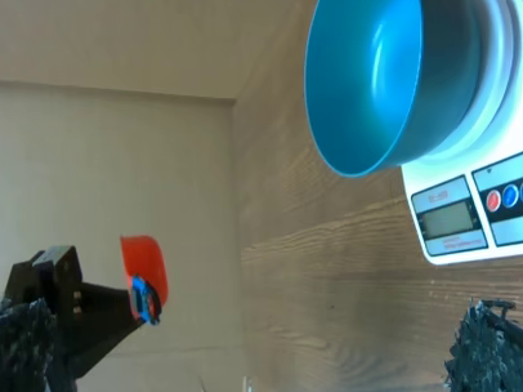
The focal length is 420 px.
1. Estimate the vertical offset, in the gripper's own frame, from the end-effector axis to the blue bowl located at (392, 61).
Up 0.8 cm
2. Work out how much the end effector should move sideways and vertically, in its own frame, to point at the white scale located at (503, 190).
Right 16.6 cm; down 5.7 cm
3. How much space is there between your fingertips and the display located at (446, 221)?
28.5 cm
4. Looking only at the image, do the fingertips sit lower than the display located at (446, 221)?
Yes
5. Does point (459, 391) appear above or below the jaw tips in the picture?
Below
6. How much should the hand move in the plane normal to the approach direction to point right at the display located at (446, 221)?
Right 15.0 cm; down 10.3 cm
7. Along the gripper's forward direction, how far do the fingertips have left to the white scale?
18.3 cm
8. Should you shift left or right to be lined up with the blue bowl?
Right
